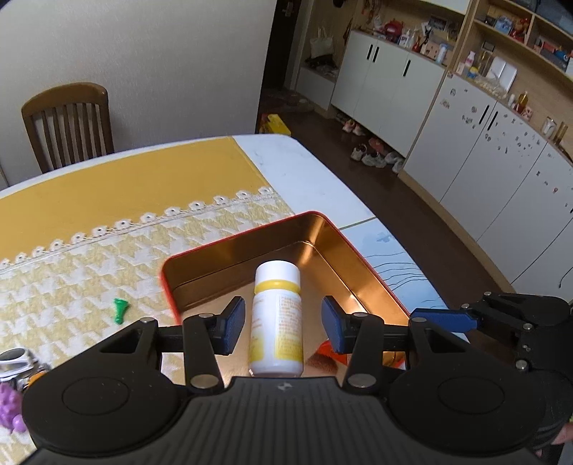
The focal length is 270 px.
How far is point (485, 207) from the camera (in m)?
1.402
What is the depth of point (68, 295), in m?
0.230
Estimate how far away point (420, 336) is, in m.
0.080
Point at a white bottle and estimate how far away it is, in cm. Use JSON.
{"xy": [275, 351], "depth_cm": 19.8}
